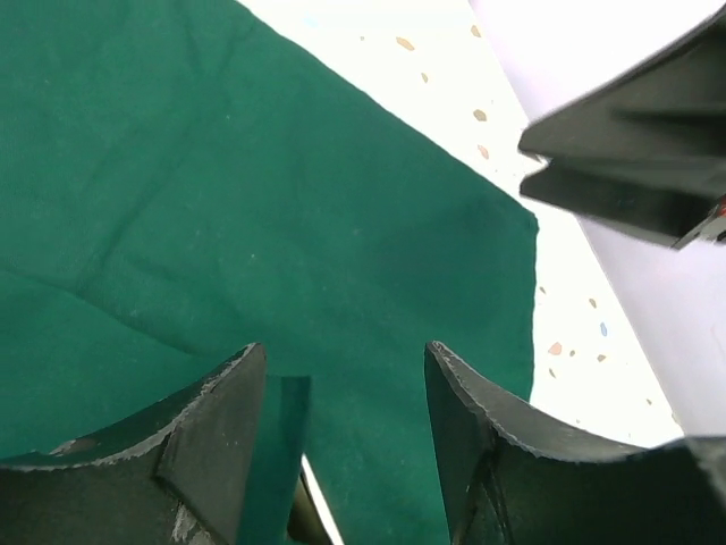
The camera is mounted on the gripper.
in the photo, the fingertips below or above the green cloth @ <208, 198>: below
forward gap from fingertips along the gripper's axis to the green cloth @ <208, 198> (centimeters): 11.1
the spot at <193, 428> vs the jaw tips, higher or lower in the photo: lower
